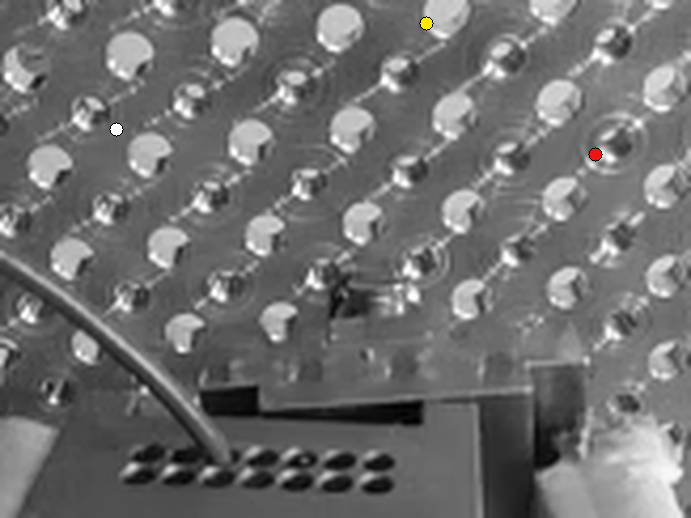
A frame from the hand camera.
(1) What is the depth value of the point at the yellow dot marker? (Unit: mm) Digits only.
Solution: 242
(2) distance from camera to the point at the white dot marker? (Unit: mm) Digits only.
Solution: 249
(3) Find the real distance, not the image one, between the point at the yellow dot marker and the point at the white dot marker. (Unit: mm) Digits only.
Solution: 63
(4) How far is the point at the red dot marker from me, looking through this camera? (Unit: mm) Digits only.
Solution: 255
